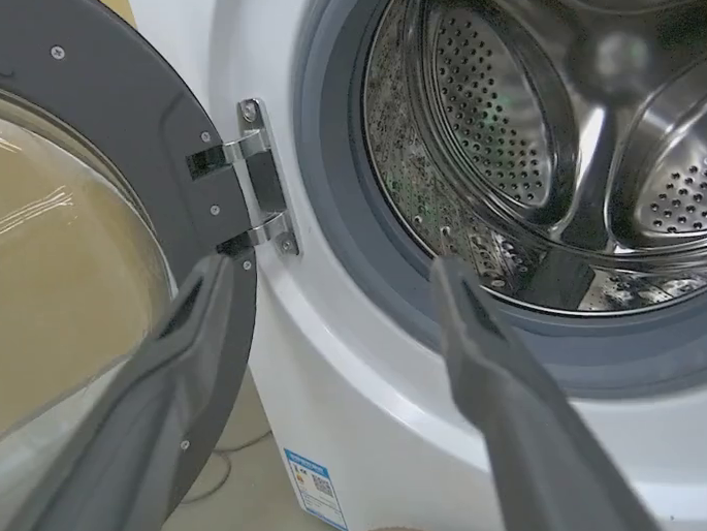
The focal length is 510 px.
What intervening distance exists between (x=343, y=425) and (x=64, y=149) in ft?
1.17

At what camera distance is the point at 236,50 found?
382 mm

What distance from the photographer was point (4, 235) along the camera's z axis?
0.981 ft

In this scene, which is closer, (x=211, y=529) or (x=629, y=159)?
(x=629, y=159)

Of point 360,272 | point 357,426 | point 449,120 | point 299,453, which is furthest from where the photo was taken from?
point 449,120

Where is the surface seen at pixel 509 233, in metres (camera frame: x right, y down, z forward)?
(0.213, -0.043, 0.710)

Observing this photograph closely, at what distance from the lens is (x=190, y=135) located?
365 mm

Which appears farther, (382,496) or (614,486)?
(382,496)

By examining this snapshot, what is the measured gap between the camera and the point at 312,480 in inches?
24.10

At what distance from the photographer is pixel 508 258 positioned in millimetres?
685

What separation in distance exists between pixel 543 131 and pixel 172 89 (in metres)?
0.48

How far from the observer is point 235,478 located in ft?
2.59

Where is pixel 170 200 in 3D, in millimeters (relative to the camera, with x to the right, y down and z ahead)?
(-135, -47, 363)

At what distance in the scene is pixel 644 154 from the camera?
60.4cm

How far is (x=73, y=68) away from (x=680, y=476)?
18.50 inches

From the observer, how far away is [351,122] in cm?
40.0

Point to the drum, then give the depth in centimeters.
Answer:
(593, 102), 60.8 centimeters

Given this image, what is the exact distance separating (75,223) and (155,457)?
0.30 metres
